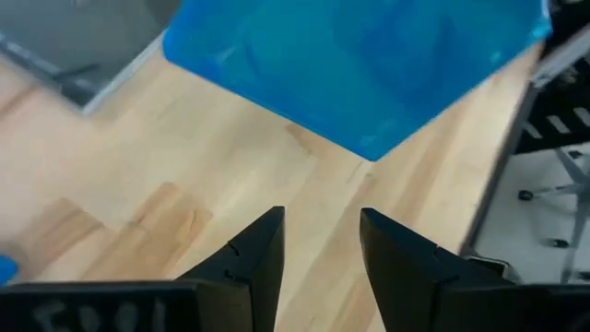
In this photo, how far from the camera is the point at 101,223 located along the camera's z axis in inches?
7.73

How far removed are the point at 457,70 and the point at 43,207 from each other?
240 millimetres

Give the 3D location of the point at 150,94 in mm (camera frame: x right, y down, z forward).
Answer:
(-109, -55, 221)

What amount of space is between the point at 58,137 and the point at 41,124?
0.012 metres

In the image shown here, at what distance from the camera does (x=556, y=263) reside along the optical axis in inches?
61.57

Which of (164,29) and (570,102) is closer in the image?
(164,29)

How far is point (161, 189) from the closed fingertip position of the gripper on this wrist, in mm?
150

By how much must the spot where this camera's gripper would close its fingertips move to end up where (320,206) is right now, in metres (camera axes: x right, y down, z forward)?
(0.010, 0.014, 0.153)

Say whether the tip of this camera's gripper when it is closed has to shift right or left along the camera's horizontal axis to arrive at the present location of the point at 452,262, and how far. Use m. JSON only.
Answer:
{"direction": "right", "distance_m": 0.024}

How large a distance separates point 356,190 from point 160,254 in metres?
0.172

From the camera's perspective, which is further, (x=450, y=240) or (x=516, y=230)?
(x=516, y=230)

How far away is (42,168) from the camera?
0.617 feet

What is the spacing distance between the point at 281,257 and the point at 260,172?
15.5 cm

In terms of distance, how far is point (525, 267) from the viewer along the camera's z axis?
146.0cm

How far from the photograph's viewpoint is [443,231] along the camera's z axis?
0.315 m

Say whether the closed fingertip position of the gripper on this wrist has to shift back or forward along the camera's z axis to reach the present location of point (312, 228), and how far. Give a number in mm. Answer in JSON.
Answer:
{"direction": "forward", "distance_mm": 147}

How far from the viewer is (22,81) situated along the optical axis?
191 mm

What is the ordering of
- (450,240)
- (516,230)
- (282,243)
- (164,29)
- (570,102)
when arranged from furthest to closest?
(516,230) → (570,102) → (450,240) → (164,29) → (282,243)

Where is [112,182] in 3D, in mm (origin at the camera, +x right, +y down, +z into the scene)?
(-126, 10, 203)

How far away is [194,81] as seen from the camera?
23.5 centimetres

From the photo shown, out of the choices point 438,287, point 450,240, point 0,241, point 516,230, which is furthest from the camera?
point 516,230

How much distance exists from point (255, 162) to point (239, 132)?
0.028 meters

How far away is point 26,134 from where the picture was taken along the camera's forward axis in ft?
0.615

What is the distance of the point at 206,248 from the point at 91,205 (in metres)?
0.081

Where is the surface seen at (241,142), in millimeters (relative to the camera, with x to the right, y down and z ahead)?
(-46, -21, 243)

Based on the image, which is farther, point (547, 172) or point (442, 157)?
point (547, 172)

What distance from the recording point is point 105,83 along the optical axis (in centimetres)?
20.8
